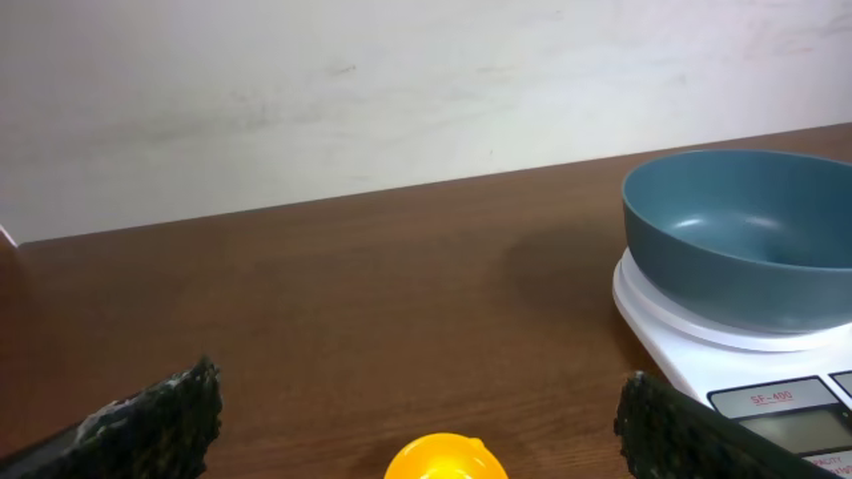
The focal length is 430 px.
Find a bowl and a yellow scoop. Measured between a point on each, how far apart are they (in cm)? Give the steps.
Bowl: at (738, 213), depth ≈ 34.9 cm
Yellow scoop: at (445, 457), depth ≈ 23.0 cm
Offset across the image ≈ 28.0 cm
Depth offset = 34.9 - 23.0 = 11.9 cm
Total distance = √(offset across the image² + depth offset²) = √(28.0² + 11.9²) = 30.4 cm
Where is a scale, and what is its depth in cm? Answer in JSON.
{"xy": [770, 378], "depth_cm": 25.4}
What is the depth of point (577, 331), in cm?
33.7
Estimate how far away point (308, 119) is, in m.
0.569
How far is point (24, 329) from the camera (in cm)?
43.4
